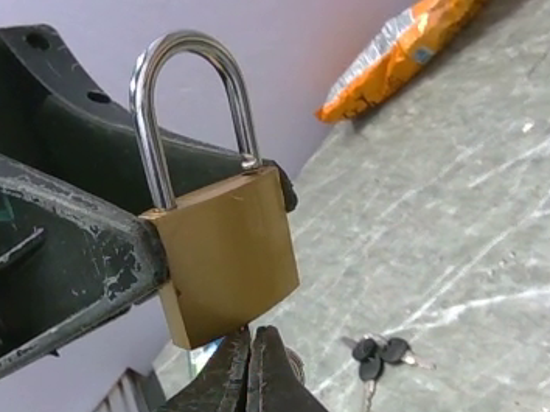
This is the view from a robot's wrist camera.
(1) I want to know how far the orange snack bag is from the camera. Report lengths in centimetres.
Solution: ~66.5 cm.
(2) What does the padlock measure lengthwise? Report lengths in centimetres.
Solution: ~6.4 cm.
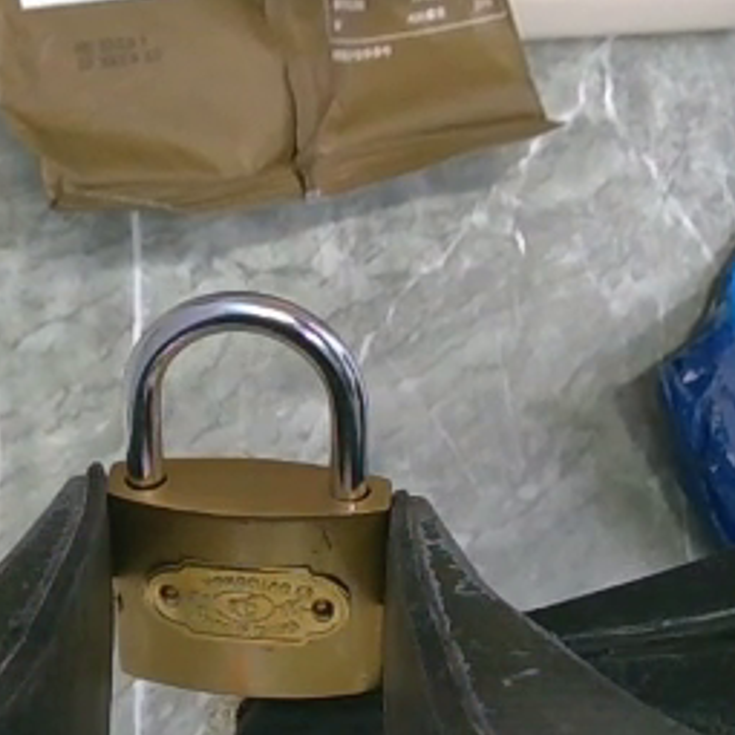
(3) I want to know how far the brass padlock is from the camera. Report lengths in centimetres.
Solution: ~14.1 cm.
